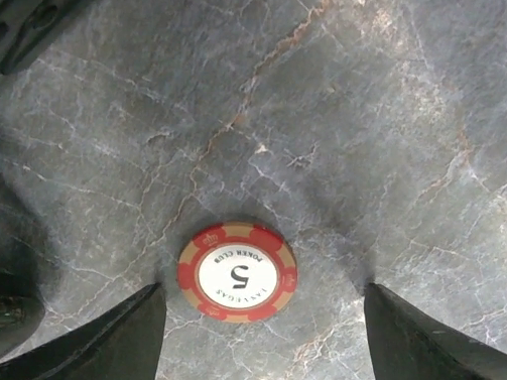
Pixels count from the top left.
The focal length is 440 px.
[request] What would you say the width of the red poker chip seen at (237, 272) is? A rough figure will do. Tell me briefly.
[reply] 39 millimeters
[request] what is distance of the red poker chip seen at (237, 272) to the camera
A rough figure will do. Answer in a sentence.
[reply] I'd say 145 millimeters.
